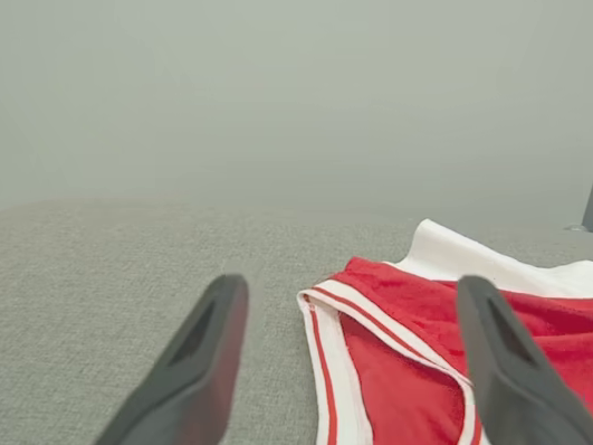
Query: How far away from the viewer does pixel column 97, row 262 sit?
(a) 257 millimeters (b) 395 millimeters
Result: (b) 395 millimeters
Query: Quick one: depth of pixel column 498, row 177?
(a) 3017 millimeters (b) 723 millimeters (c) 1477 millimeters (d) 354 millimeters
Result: (b) 723 millimeters
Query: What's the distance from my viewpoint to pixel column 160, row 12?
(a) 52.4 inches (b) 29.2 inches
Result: (b) 29.2 inches
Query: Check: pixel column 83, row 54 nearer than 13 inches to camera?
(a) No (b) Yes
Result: (a) No
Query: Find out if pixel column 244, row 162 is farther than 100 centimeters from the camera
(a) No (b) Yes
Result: (a) No
